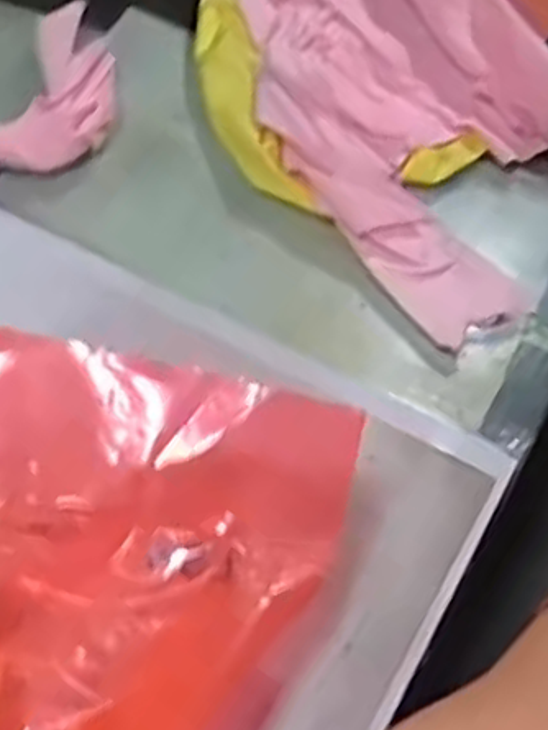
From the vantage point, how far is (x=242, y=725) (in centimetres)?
38.1

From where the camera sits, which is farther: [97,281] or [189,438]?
[97,281]

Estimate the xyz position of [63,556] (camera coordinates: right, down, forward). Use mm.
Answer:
(-79, 72, 373)

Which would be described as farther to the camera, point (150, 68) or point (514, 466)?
point (150, 68)

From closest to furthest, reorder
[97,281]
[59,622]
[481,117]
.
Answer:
[59,622] < [97,281] < [481,117]

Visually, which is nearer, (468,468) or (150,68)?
(468,468)

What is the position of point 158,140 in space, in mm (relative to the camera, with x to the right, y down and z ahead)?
(-65, -124, 571)

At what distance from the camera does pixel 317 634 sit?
40.2 centimetres

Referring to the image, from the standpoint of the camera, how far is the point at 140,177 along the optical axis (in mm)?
559

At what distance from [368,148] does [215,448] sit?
0.235 metres

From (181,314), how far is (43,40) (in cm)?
22.0

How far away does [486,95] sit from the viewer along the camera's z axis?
0.590 metres

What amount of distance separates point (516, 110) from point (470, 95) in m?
0.027

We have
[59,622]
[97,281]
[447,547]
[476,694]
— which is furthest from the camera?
[97,281]

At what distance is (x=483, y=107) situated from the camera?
59.1 centimetres

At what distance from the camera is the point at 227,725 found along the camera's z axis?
1.248 ft

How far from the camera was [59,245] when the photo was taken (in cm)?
51.8

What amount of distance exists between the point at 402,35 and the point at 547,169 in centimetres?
11.4

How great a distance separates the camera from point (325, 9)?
0.609m

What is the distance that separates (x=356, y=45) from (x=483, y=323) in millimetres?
193

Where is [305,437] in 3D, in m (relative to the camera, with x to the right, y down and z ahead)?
(0.011, 0.027, 0.377)

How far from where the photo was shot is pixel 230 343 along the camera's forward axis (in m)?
0.496

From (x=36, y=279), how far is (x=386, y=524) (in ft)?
0.707
